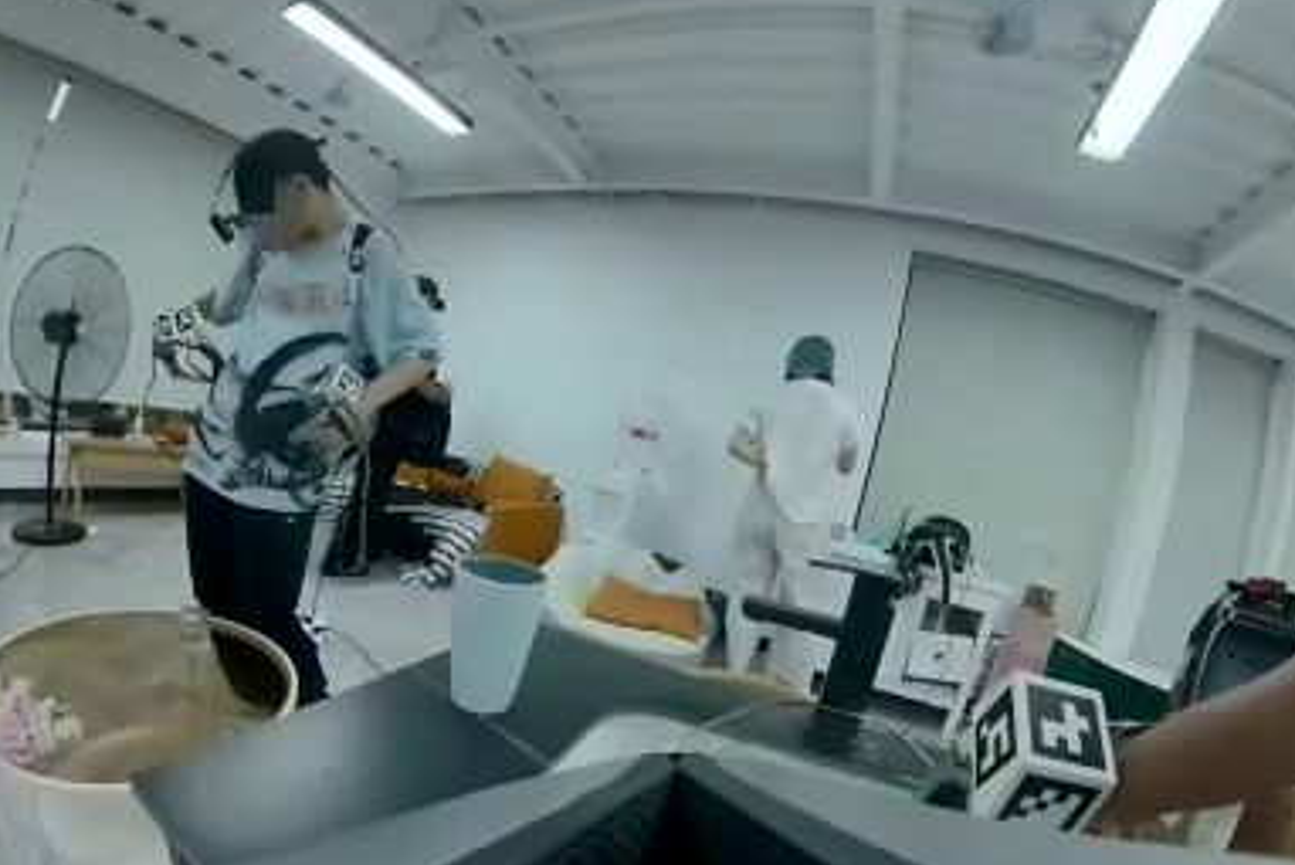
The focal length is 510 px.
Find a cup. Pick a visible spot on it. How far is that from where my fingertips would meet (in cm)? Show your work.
Where the fingertips would meet: at (702, 738), depth ≈ 11.0 cm
Cup: at (500, 605), depth ≈ 38.5 cm
Forward = object depth - fingertip depth = 38.5 - 11.0 = 27.5 cm
Right of the fingertips ≈ -13.9 cm
Down from the fingertips ≈ 2.7 cm
Total distance = √(forward² + right² + down²) = √(27.5² + (-13.9)² + 2.7²) = 30.9 cm
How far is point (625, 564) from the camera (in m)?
2.752
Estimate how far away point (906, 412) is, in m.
2.830
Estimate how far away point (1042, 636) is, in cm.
42.6
